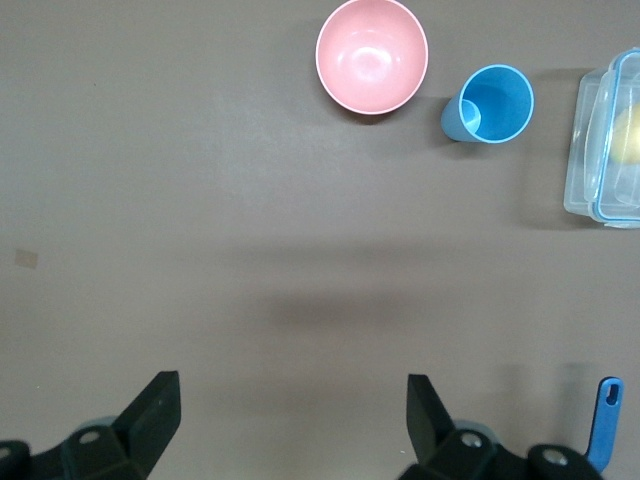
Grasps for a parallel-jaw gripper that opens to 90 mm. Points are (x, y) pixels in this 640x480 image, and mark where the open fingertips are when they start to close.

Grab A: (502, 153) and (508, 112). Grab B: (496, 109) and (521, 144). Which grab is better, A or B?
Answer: B

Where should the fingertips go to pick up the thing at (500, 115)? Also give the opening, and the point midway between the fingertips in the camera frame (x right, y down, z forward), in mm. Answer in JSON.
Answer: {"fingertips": [[452, 88], [502, 144]], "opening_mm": 90, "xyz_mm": [182, -146, 450]}

